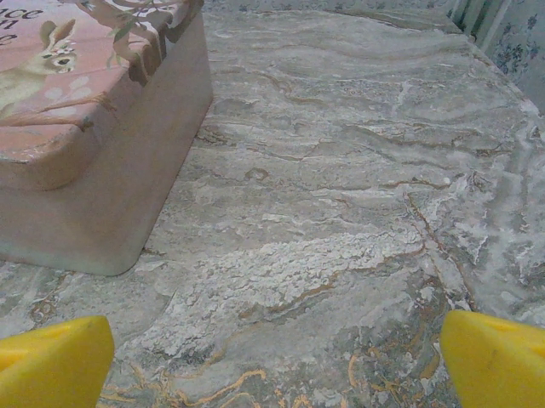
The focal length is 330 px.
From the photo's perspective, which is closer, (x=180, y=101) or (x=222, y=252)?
(x=222, y=252)

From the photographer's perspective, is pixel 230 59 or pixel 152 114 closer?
pixel 152 114

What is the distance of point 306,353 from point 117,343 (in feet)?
0.281

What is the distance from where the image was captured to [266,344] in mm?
150

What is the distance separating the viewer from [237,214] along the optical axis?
19.7 centimetres

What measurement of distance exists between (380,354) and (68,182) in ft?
0.481

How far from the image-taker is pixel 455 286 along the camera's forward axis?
169 mm

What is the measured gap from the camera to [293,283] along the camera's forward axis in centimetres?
17.0

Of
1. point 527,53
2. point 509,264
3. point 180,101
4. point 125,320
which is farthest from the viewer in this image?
point 527,53

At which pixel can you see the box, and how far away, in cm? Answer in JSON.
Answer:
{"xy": [94, 144], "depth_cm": 12.6}

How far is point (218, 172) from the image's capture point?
0.219m

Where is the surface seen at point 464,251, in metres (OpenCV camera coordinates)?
(0.106, 0.026, 0.183)

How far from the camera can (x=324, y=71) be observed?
0.302 metres

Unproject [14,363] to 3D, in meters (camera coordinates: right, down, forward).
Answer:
(-0.055, 0.034, 0.070)

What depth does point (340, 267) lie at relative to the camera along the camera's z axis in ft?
0.577

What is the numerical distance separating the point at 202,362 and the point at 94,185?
0.291 feet

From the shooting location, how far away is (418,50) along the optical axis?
1.083 ft

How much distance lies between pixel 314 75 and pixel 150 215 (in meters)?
0.196
